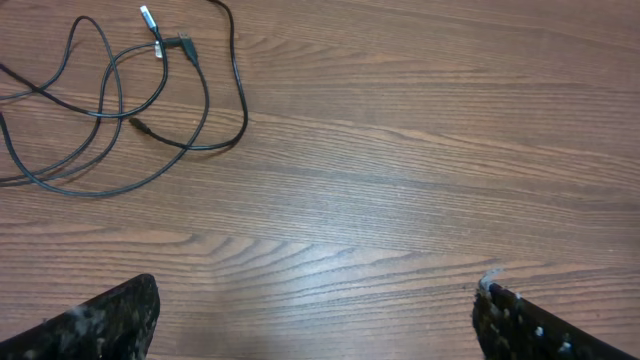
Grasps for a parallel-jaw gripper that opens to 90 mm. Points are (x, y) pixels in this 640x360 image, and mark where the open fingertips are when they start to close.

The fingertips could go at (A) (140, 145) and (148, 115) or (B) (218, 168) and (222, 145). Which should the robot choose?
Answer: A

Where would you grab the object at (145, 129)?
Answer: [[174, 159], [181, 136]]

